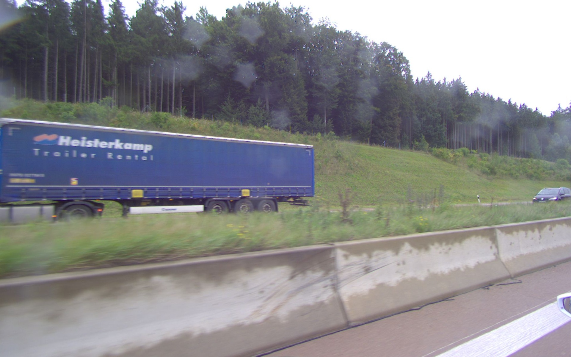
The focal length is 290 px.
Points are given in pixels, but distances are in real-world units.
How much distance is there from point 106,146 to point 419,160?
5888 cm

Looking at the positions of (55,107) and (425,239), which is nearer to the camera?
(425,239)

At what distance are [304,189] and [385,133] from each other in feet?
194

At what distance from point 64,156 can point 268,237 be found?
467 inches

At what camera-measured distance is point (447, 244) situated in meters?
4.32

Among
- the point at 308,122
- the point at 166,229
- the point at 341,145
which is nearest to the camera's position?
the point at 166,229

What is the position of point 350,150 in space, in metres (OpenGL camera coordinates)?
(11.54, 5.20, -53.45)

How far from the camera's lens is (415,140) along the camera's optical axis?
78.2m

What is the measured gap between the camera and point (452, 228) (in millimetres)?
4505

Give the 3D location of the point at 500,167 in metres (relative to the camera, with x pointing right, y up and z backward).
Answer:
(51.50, 3.16, -70.88)

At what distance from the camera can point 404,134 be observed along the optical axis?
78754 mm

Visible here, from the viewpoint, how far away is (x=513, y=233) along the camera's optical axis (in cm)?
540

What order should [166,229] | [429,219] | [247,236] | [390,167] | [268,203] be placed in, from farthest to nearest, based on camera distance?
[390,167] > [268,203] > [429,219] > [166,229] > [247,236]

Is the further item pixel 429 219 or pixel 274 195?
pixel 274 195

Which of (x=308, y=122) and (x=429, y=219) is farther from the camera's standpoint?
(x=308, y=122)

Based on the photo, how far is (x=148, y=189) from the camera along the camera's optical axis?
12.8 m

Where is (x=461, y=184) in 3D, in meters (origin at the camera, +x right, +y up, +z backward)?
(30.29, -0.55, -51.10)

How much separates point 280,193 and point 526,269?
11828 millimetres

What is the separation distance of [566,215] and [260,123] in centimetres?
5337

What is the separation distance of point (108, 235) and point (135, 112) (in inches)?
1667

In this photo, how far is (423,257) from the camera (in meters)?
4.01

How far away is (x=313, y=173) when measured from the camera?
681 inches

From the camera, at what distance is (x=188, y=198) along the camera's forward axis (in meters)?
14.1
